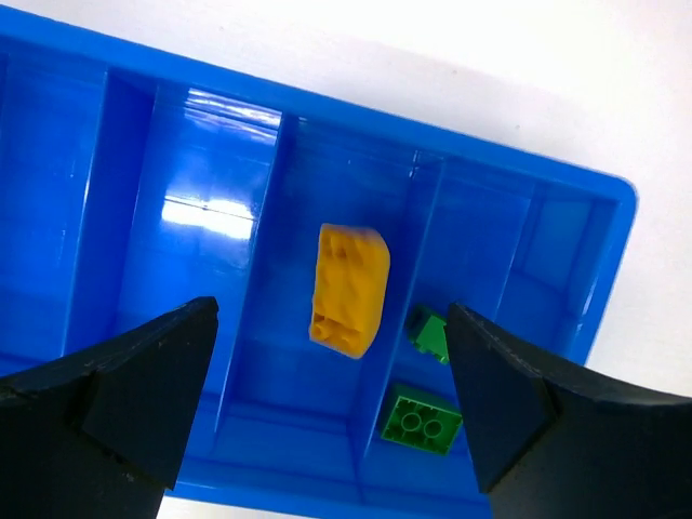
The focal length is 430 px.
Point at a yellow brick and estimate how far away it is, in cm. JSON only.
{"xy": [351, 273], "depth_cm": 22.0}
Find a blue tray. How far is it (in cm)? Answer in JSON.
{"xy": [167, 178], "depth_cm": 25.7}
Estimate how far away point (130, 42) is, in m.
0.17
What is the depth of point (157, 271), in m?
0.27
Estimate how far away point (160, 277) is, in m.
0.27
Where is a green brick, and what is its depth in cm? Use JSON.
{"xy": [416, 418], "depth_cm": 27.3}
